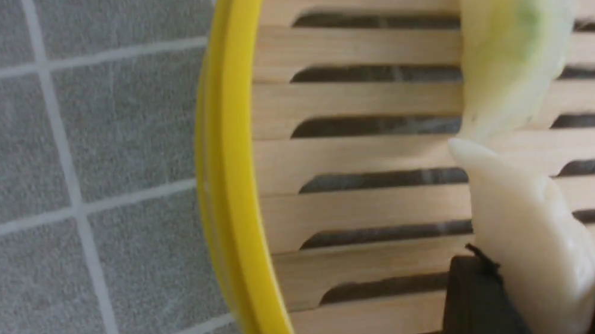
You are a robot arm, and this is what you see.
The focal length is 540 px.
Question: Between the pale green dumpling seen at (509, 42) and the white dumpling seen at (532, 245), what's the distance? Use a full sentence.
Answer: The straight-line distance between the pale green dumpling seen at (509, 42) and the white dumpling seen at (532, 245) is 55 mm.

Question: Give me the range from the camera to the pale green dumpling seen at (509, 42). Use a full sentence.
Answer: In this image, the depth of the pale green dumpling seen at (509, 42) is roughly 132 mm.

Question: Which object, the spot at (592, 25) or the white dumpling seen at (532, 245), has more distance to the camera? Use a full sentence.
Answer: Depth comparison of the spot at (592, 25) and the white dumpling seen at (532, 245): the farther is the spot at (592, 25).

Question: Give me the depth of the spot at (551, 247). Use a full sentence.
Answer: Along the camera's viewing axis, the spot at (551, 247) is 102 mm out.

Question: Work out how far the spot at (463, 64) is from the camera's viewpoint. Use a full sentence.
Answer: The range from the camera to the spot at (463, 64) is 144 mm.

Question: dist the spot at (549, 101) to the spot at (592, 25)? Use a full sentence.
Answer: A straight line from the spot at (549, 101) to the spot at (592, 25) would be 32 mm long.

